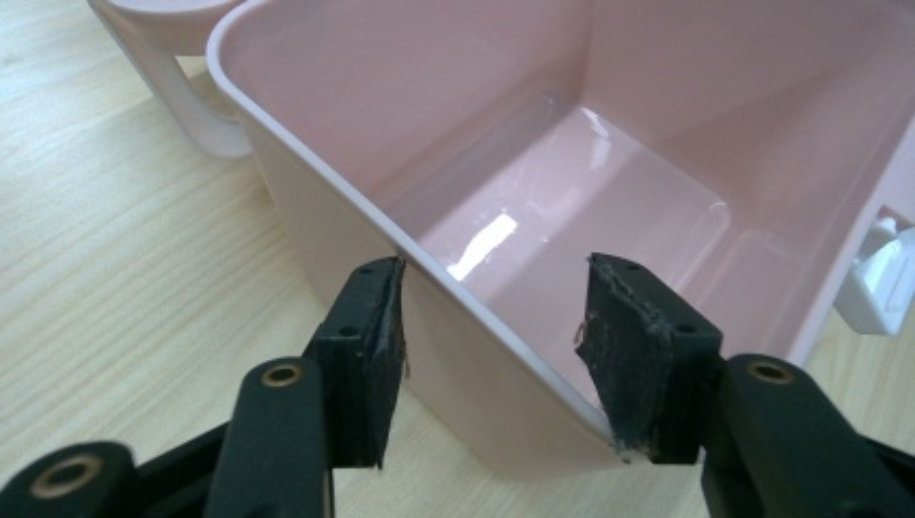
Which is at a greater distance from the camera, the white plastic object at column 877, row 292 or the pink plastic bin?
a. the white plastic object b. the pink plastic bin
b
